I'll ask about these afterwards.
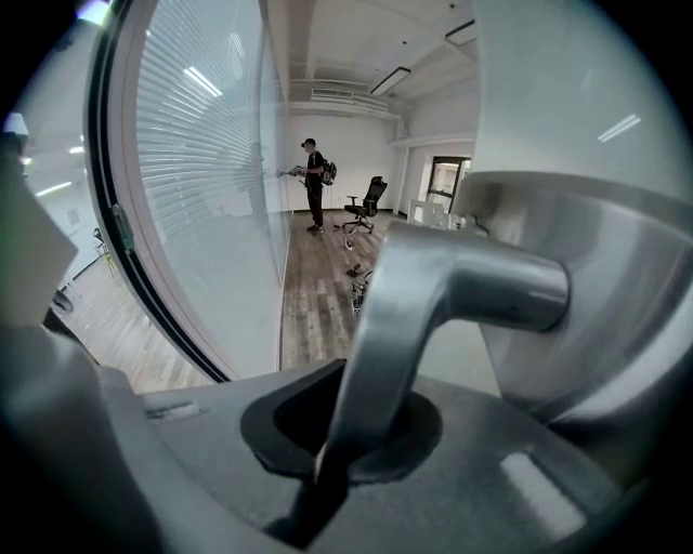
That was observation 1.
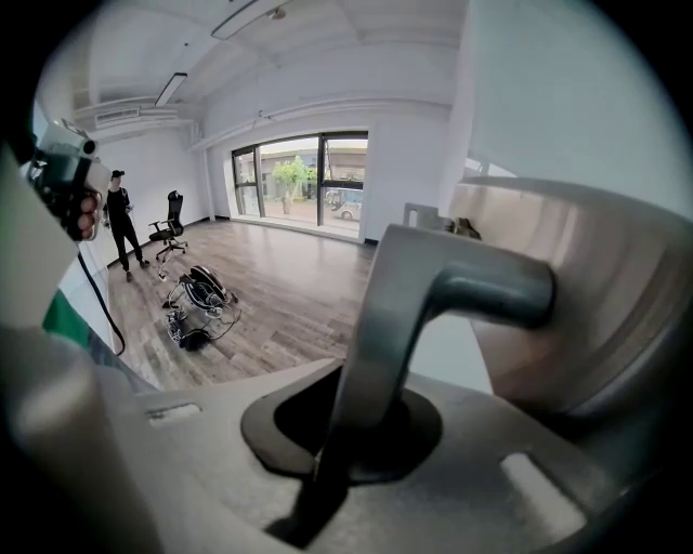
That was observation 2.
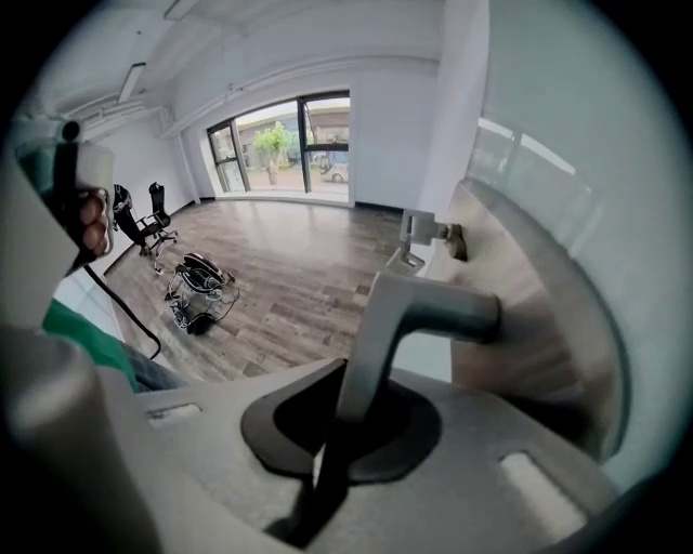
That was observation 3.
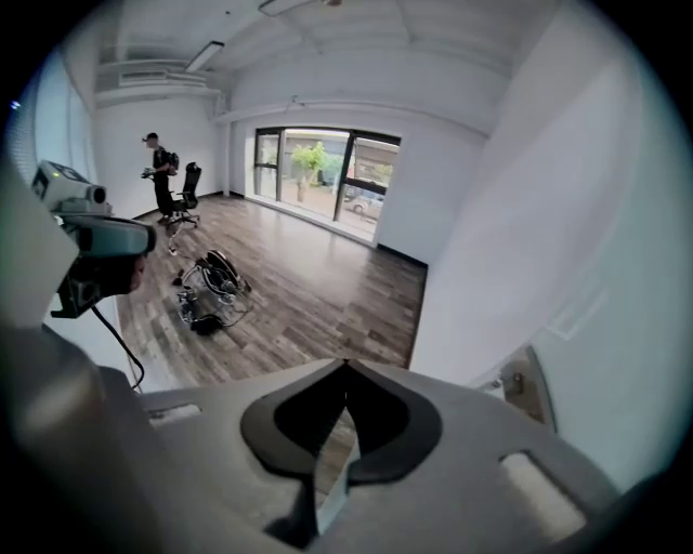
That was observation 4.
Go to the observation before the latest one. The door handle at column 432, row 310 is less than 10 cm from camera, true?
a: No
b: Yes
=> b: Yes
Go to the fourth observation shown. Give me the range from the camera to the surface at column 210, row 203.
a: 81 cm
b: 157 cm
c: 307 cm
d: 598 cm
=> c: 307 cm
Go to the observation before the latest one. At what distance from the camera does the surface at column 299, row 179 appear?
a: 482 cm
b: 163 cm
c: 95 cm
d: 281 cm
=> d: 281 cm
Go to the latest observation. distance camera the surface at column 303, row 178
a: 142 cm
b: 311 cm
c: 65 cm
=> b: 311 cm
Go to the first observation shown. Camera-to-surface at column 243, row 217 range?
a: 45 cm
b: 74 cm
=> b: 74 cm
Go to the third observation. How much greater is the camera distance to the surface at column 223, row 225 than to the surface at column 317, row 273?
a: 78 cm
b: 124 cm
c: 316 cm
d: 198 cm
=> a: 78 cm
